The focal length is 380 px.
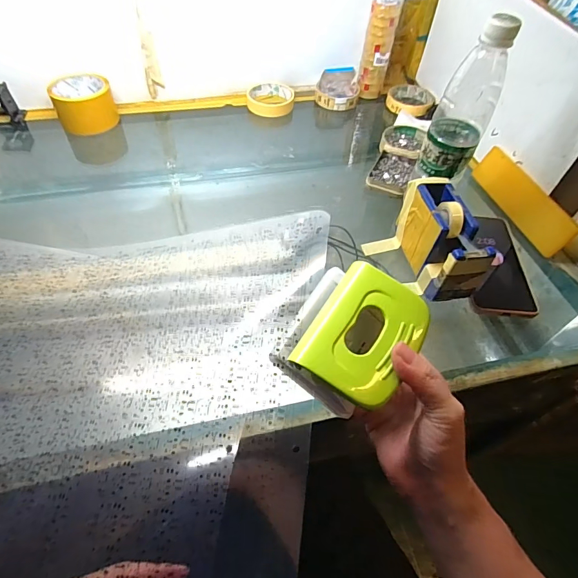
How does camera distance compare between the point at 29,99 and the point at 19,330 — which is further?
the point at 29,99

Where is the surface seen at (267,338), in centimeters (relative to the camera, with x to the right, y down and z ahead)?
(-1.7, 3.8, 28.6)

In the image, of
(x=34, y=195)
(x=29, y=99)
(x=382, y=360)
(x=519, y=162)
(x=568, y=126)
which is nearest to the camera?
(x=382, y=360)

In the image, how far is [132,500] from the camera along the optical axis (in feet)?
0.83

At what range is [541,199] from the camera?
53.2 centimetres

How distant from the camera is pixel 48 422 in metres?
0.31

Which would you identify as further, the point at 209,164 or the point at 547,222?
the point at 209,164

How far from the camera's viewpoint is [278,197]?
845mm

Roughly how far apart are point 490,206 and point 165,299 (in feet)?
1.71

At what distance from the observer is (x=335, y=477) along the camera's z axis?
0.53 meters

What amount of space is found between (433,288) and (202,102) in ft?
1.89

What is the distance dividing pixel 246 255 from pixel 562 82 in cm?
47.0

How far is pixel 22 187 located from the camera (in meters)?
0.78

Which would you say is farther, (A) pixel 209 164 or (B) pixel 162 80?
(A) pixel 209 164

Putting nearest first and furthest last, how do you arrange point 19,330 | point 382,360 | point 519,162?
1. point 382,360
2. point 19,330
3. point 519,162

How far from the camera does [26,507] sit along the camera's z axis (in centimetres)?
26.0

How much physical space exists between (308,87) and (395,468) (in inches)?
28.74

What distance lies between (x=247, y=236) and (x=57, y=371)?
22.0 centimetres

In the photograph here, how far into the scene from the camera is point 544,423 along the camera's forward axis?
0.82 metres

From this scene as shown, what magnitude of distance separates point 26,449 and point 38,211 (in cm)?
71.1

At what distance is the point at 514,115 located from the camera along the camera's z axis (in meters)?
0.58

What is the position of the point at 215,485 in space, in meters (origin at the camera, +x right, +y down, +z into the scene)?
(-0.052, 0.139, 0.259)

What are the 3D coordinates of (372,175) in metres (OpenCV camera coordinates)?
(0.127, -0.173, 0.601)
